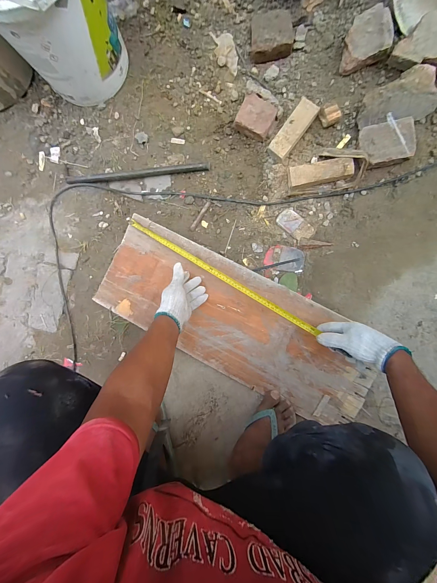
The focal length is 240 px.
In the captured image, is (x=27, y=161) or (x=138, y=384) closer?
(x=138, y=384)

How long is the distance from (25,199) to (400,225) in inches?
44.98

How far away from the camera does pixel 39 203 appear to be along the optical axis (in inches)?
30.96

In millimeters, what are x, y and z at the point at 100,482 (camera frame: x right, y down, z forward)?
(-111, 180, 226)

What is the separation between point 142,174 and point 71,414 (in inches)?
26.67

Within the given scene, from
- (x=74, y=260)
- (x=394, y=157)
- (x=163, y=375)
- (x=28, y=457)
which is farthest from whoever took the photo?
(x=74, y=260)

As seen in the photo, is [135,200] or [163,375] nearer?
[163,375]

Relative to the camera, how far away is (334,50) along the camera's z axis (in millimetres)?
696

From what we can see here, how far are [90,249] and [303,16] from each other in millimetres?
953

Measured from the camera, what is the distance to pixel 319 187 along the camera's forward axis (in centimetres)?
71.6

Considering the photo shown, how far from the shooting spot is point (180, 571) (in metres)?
0.210

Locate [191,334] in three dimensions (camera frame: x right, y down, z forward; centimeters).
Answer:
(-8.0, 12.9, 71.4)

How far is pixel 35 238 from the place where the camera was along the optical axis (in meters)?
0.782

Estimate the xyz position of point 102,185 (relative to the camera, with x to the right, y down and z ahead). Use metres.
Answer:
(-0.374, -0.341, 0.772)

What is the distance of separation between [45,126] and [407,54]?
1.076m

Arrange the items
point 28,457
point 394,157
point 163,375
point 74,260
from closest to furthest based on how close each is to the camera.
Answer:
point 28,457 → point 163,375 → point 394,157 → point 74,260

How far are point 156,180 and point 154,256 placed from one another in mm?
246

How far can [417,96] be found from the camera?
63.3cm

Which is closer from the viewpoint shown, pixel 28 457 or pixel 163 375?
pixel 28 457

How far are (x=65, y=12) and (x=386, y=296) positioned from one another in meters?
1.035

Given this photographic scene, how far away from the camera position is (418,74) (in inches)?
24.71

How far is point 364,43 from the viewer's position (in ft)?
2.096

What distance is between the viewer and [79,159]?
0.780 meters
